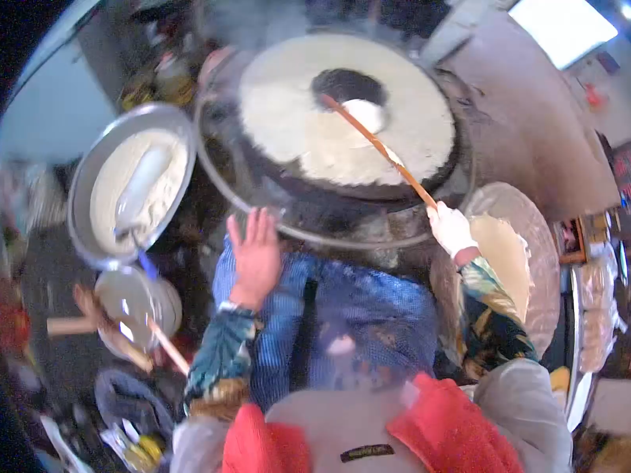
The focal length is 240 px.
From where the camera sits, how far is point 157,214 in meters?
0.672

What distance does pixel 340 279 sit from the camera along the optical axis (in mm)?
663

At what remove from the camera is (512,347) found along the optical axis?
23.2 centimetres

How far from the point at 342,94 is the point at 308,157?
0.204m

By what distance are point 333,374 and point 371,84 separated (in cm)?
66.1

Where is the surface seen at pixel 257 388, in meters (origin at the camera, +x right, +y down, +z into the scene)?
(-0.091, 0.217, 0.294)

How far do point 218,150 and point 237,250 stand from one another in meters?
0.230

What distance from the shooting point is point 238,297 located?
0.362 m

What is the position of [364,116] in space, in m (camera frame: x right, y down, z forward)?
(0.104, -0.278, 0.505)

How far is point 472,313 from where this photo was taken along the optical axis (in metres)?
0.333

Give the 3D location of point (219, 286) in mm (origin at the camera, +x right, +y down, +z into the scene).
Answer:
(-211, 104, 492)

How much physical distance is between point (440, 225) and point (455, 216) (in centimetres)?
3.9

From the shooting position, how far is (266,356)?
1.241 feet

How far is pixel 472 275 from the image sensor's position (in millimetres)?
358

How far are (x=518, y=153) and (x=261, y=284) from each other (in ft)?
3.669

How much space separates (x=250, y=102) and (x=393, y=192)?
1.267 ft

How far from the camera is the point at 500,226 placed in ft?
2.562

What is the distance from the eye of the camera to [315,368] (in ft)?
1.192
